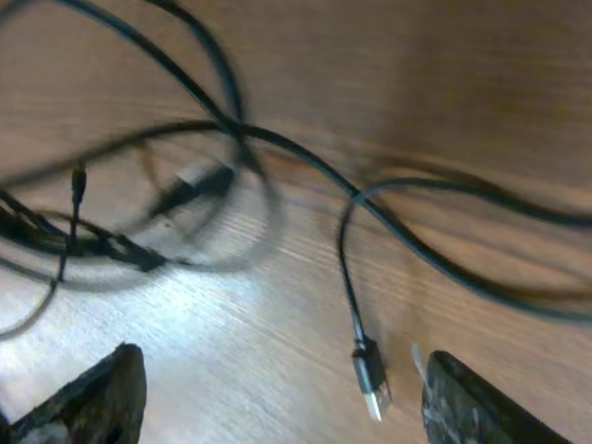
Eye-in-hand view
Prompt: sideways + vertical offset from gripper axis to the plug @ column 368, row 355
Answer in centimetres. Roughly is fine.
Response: right 3, down 7

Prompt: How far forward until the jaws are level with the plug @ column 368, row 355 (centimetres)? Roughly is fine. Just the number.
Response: 8

